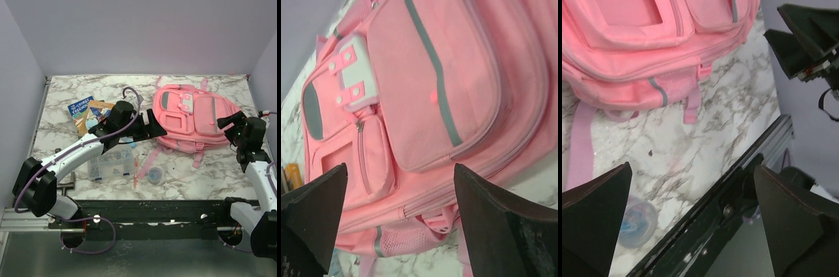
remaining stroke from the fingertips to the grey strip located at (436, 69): 12.1 cm
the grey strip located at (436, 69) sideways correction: right: 3.5 cm
